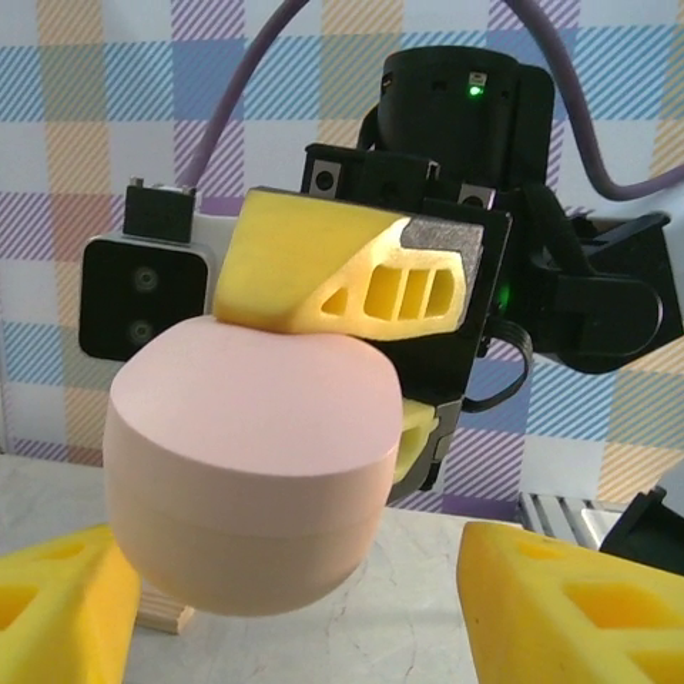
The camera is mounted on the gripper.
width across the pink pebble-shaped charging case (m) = 0.037
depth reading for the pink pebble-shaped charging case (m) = 0.065
